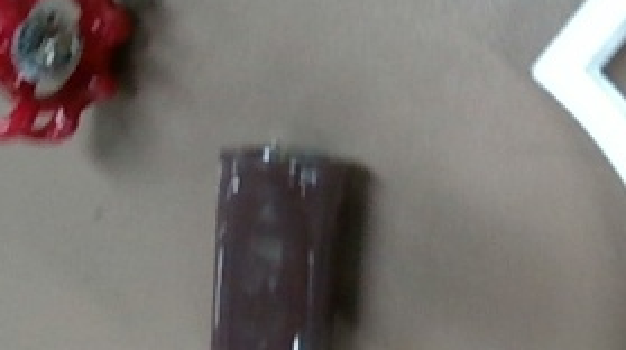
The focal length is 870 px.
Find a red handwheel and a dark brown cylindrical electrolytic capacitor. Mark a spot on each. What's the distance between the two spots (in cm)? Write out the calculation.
Red handwheel: pixel (28, 37), depth ~ 19.0 cm
Dark brown cylindrical electrolytic capacitor: pixel (274, 288), depth ~ 19.7 cm
Offset across the image ~ 7.7 cm
Depth offset = 19.7 - 19.0 = 0.7 cm
Distance = sqrt(offset across the image**2 + depth offset**2) = sqrt(7.7**2 + 0.7**2) = 7.7 cm
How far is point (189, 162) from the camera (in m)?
0.224
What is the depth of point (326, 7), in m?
0.208
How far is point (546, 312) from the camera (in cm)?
20.0
